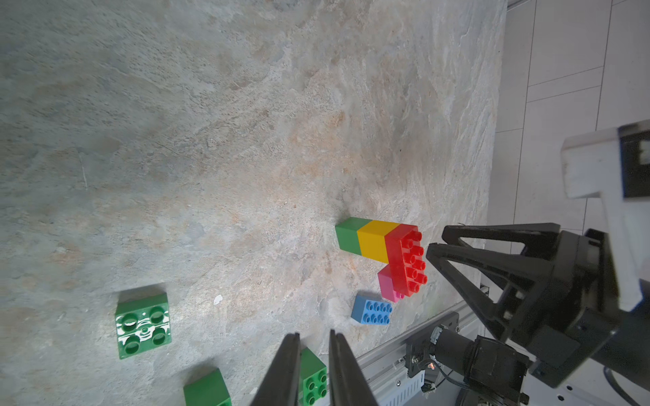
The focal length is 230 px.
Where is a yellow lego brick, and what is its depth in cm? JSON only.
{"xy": [371, 234], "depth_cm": 25.1}
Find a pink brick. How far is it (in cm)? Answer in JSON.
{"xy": [382, 275], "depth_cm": 26.8}
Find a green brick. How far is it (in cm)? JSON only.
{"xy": [143, 327], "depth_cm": 16.8}
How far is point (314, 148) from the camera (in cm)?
26.1
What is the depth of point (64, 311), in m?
0.15
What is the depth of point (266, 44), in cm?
21.8
